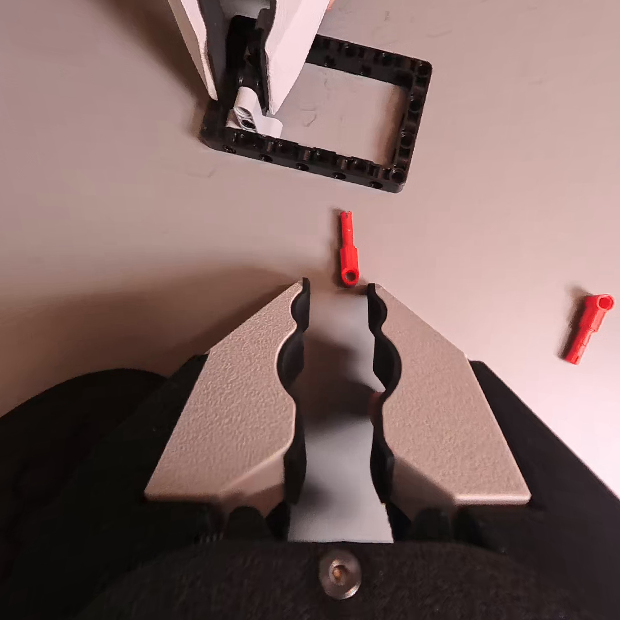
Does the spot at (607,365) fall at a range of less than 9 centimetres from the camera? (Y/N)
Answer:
N.
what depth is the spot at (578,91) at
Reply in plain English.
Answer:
It's 15.5 centimetres away.
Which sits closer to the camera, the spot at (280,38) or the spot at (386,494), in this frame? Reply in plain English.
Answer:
The closer one is the spot at (386,494).
